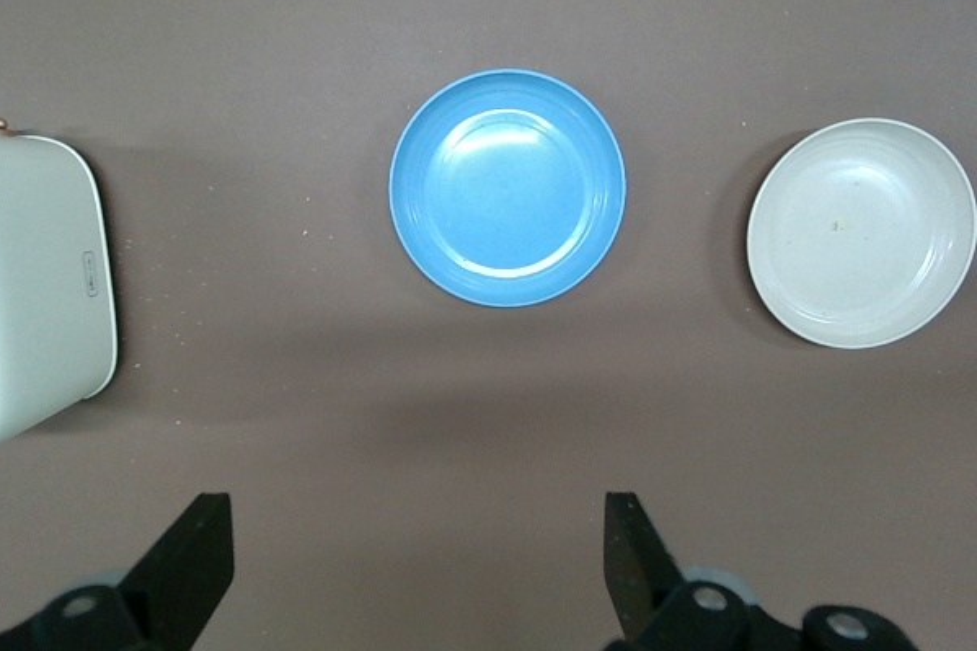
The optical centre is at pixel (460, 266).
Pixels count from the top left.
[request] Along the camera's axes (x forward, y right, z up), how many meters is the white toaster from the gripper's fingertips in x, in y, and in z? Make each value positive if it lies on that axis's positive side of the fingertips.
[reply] (0.274, -0.294, 0.007)
